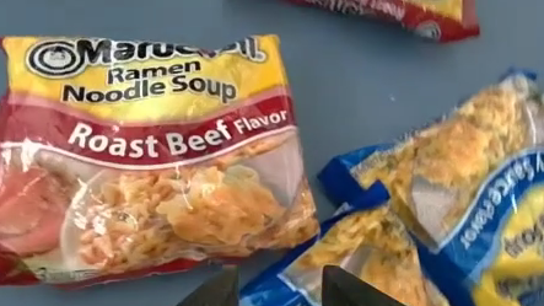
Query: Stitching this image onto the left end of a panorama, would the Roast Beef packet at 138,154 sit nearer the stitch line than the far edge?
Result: No.
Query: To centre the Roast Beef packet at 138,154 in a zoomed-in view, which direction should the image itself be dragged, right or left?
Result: Right.
